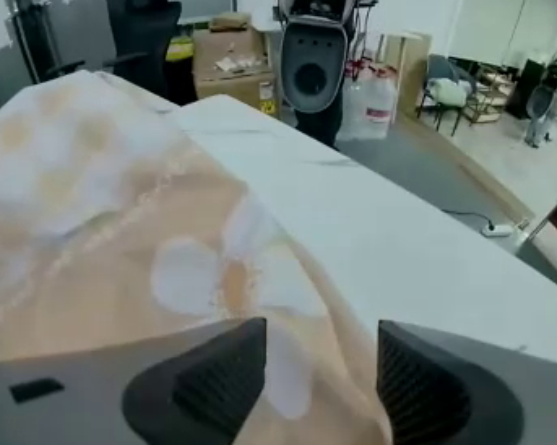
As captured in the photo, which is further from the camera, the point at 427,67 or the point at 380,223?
the point at 427,67

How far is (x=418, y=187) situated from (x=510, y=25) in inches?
155.76

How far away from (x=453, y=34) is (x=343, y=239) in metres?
3.491

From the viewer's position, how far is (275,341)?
0.170 m

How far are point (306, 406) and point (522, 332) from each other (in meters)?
0.186

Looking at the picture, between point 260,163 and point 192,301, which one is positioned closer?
point 192,301

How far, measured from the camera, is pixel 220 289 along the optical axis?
0.196 m

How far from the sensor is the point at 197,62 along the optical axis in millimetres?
1458

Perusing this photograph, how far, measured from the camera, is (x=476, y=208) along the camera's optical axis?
132.2cm

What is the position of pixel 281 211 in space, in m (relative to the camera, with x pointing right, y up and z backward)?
(0.003, 0.011, -0.249)

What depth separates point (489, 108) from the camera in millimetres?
2688

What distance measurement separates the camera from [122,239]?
22.4cm

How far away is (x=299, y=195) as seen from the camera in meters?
0.260

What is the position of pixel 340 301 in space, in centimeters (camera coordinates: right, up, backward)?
(4.7, -6.2, -18.5)

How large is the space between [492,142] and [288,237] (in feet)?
12.043

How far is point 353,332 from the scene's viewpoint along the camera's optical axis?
170mm

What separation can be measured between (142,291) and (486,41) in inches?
184.26

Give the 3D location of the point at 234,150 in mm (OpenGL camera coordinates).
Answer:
(-59, 94, -318)

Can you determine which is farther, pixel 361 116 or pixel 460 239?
pixel 361 116

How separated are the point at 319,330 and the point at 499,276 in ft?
0.579

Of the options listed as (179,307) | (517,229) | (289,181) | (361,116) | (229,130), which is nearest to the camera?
(179,307)

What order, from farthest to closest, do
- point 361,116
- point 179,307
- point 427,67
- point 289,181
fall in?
point 427,67 → point 361,116 → point 289,181 → point 179,307

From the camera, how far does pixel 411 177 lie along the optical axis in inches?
59.49
